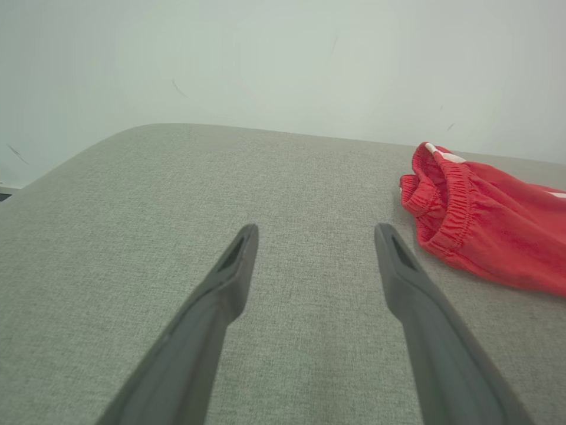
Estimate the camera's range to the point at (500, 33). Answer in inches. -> The point at (500, 33) sits about 19.4 inches away.
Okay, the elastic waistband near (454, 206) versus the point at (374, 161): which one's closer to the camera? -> The elastic waistband near (454, 206) is closest.
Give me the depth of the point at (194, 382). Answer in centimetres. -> Maybe 6.2 centimetres.
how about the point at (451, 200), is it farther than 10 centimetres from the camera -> Yes
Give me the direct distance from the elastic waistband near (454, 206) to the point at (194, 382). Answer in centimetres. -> Estimated: 21.7 centimetres.
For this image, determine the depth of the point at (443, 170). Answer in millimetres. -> It's roughly 239 millimetres from the lens.
